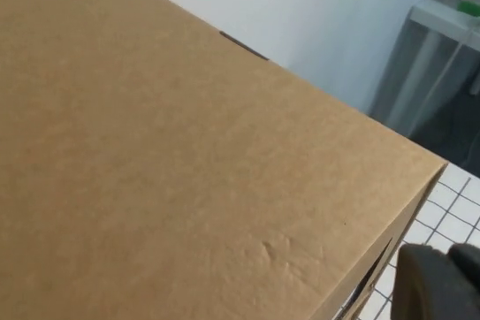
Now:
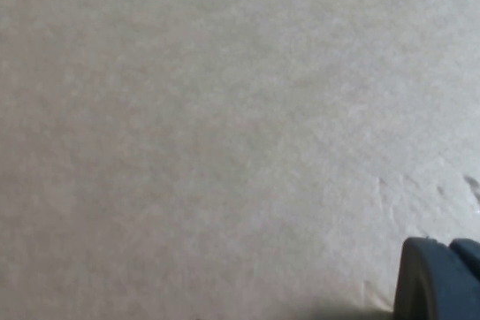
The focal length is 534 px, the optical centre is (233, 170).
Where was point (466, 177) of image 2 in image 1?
[264, 242]
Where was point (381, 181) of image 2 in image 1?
[210, 251]
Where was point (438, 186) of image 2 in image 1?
[245, 250]
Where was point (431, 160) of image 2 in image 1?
[243, 235]
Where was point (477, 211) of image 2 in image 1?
[267, 262]
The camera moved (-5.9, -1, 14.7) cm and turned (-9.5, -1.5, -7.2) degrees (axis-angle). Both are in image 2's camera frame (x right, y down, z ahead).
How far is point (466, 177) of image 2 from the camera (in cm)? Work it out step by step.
Same point in image 1: (264, 242)
Lens distortion: small
With the camera's turn undone = (264, 242) rotated by (9.5, 1.5, 7.2) degrees = (274, 157)
Shift in x = 274 − 466 = -192 px
Pixels from centre = 274 − 233 = 41 px
Depth = (focal length × move right − pixels from centre × move ahead) ÷ shift = (534 × (-5.9) − 41 × 14.7) ÷ (-192) = (-3150.6 − 602.7) ÷ (-192) = -3753.3 ÷ (-192) = 19.5 cm
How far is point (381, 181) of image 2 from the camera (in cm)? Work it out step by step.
Same point in image 1: (210, 251)
Lens distortion: small
With the camera's turn undone = (210, 251) rotated by (9.5, 1.5, 7.2) degrees = (220, 159)
Shift in x = 220 − 381 = -161 px
Pixels from centre = 220 − 233 = -13 px
Depth = (focal length × move right − pixels from centre × move ahead) ÷ shift = (534 × (-5.9) − (-13) × 14.7) ÷ (-161) = (-3150.6 − (-191.1)) ÷ (-161) = -2959.5 ÷ (-161) = 18.4 cm
